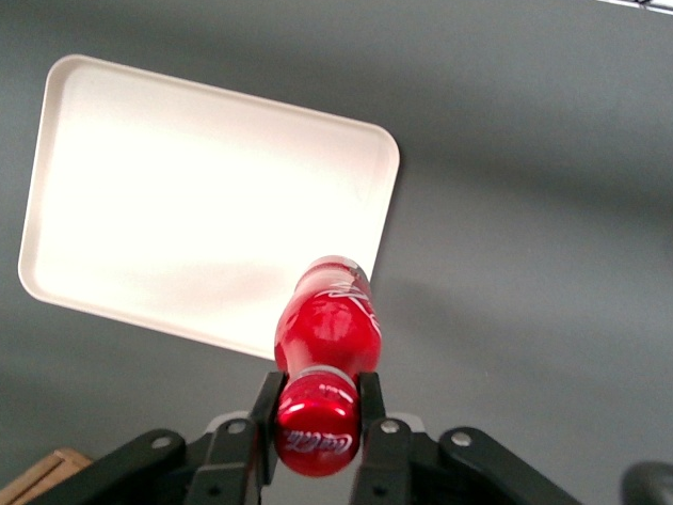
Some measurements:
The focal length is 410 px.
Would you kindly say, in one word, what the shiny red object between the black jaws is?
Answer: Bottle
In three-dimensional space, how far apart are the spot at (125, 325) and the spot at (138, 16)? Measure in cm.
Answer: About 33.0 cm
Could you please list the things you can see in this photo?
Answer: I can see a red bottle, a white tray, black gripper jaws and a wooden-looking piece on a grey surface.
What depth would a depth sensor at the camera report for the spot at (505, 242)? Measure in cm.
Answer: About 43.6 cm
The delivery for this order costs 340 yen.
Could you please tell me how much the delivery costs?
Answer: 340 yen
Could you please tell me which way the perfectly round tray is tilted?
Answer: The tray is actually not round but rectangular, with rounded corners.
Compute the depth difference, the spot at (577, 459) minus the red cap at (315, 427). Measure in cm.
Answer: About 33.8 cm
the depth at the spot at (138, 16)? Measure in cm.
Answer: About 42.6 cm
